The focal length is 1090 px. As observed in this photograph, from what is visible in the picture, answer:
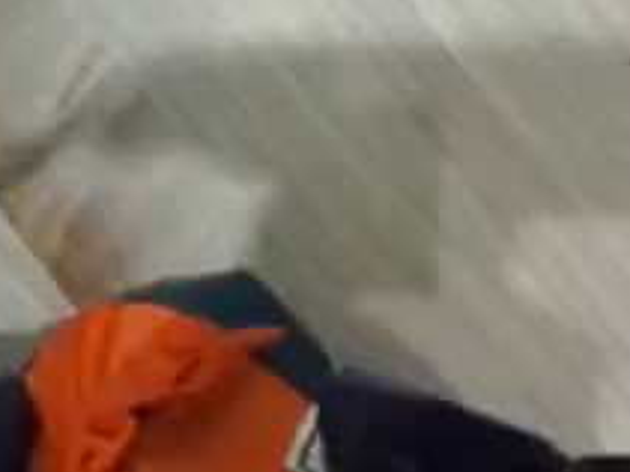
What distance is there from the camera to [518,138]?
0.260 metres

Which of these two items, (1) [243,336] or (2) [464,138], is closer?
(1) [243,336]

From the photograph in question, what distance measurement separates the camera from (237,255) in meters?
0.260

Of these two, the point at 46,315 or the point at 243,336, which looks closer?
the point at 243,336

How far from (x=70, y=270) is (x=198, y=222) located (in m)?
0.033

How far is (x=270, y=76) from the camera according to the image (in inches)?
10.12

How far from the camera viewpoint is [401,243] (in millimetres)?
261

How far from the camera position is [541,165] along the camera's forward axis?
0.856 feet

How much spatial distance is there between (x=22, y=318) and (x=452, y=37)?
4.72 inches

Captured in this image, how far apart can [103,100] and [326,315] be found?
73 mm

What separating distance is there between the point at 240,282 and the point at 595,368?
85mm

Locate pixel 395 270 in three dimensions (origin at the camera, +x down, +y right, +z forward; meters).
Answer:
(0.008, 0.018, 0.261)

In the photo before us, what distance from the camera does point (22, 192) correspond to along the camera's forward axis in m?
0.257

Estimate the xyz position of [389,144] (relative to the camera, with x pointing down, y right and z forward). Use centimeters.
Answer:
(-2.1, 1.6, 25.9)

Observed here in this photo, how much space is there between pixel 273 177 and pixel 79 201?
0.046 metres

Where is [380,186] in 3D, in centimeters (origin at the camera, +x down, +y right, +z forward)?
(-1.1, 1.5, 26.0)

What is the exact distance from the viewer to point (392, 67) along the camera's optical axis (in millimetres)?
258

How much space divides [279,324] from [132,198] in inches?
1.82

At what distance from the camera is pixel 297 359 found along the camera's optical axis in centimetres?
24.1

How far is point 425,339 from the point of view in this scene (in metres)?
0.263
